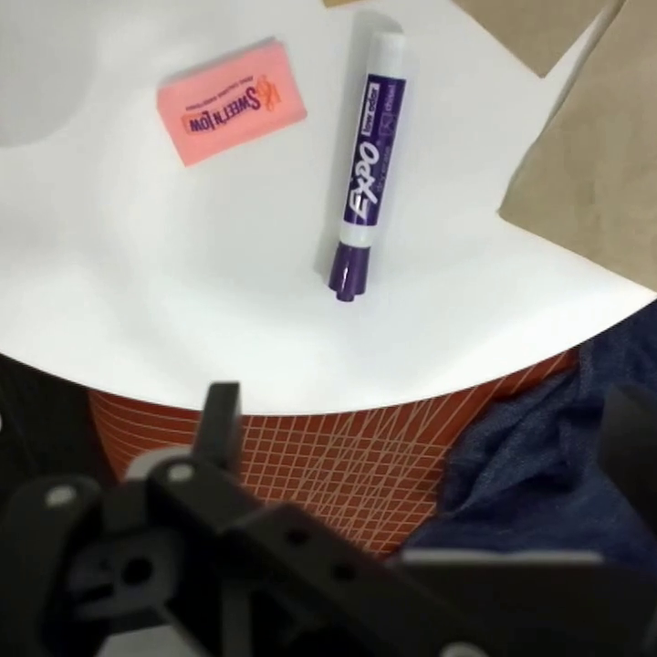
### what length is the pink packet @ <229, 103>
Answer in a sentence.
The length of the pink packet @ <229, 103> is about 6.1 centimeters.

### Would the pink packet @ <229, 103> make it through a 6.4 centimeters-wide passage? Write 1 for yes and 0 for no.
1

